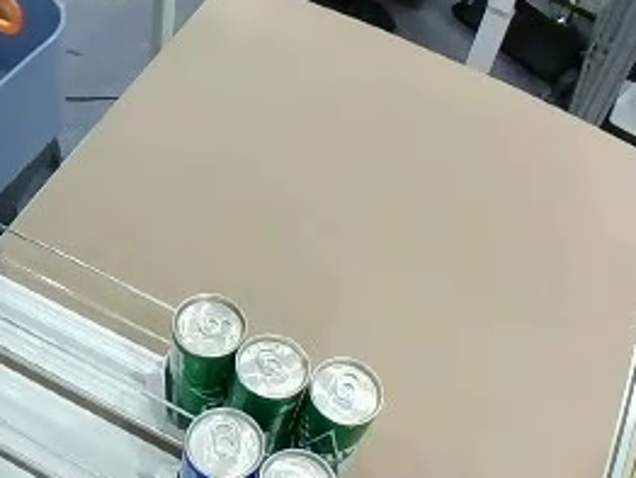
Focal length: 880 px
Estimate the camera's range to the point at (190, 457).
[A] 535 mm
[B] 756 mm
[A] 535 mm
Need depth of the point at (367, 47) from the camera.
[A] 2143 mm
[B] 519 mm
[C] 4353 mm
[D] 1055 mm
[D] 1055 mm
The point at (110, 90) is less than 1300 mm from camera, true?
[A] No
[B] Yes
[A] No
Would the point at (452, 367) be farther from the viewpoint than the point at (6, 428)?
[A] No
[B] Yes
[B] Yes
